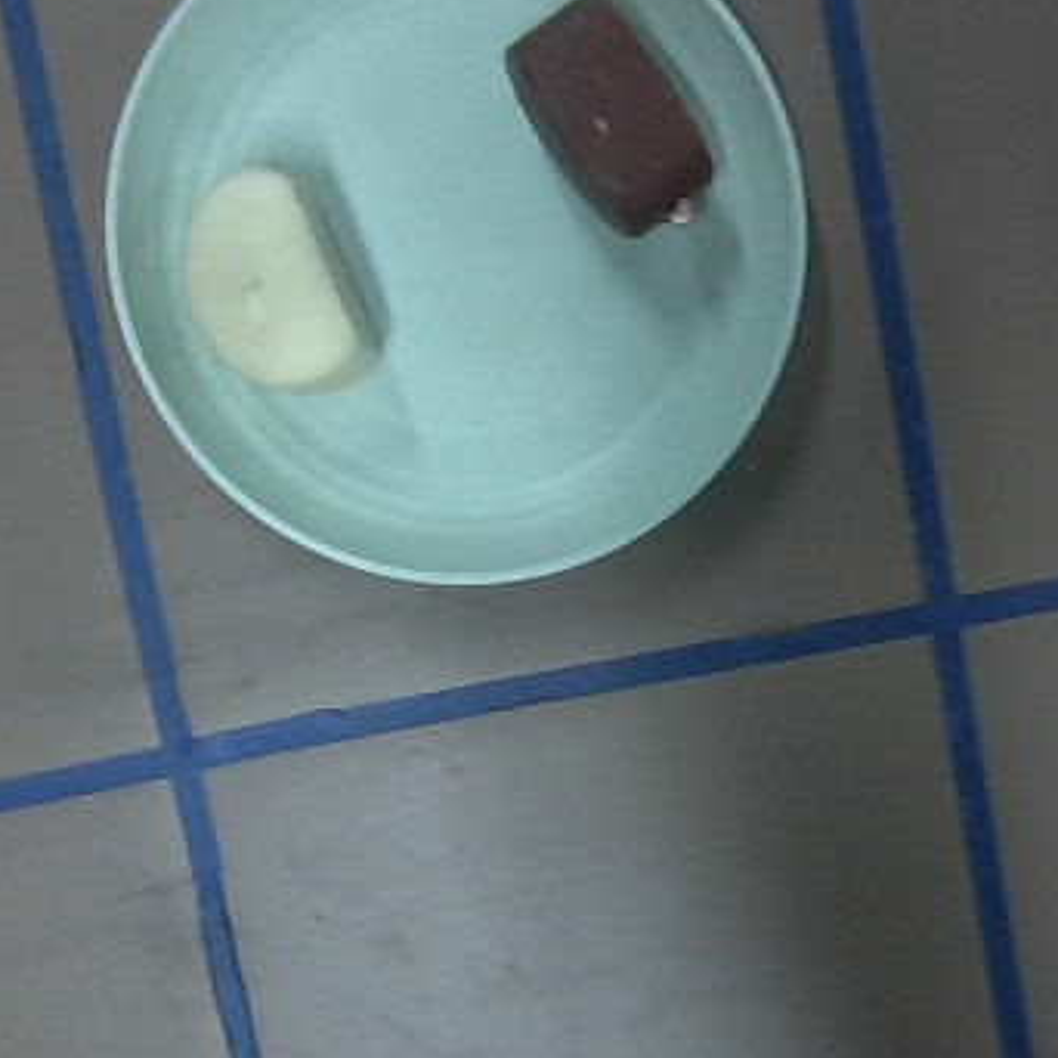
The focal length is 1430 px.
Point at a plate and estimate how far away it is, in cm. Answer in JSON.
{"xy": [570, 375], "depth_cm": 43.4}
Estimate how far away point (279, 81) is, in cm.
42.5
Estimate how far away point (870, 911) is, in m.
0.453
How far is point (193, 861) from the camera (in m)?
0.449
